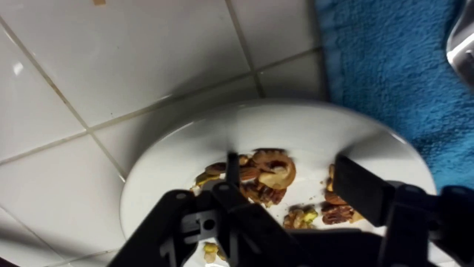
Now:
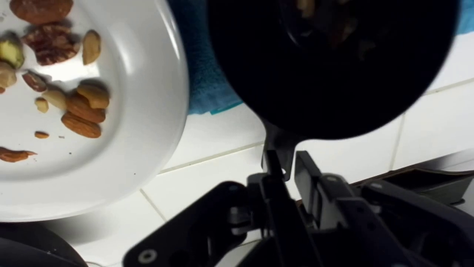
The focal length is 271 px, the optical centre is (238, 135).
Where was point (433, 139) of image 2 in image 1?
out of view
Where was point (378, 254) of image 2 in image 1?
on the gripper
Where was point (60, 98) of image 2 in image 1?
hidden
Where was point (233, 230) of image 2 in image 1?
on the gripper
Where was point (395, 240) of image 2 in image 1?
on the gripper
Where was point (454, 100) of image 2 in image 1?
out of view
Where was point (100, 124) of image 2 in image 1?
hidden
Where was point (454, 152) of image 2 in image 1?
out of view
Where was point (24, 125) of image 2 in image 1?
hidden
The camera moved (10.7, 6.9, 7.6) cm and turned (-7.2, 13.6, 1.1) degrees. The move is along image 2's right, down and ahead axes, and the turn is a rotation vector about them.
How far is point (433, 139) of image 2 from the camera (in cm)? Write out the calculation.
Same point in image 1: out of view, so can't triangulate
Depth ~ 24.3 cm
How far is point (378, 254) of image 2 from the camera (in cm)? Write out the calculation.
Same point in image 1: it moves with the camera, so can't triangulate
Depth ~ 7.5 cm
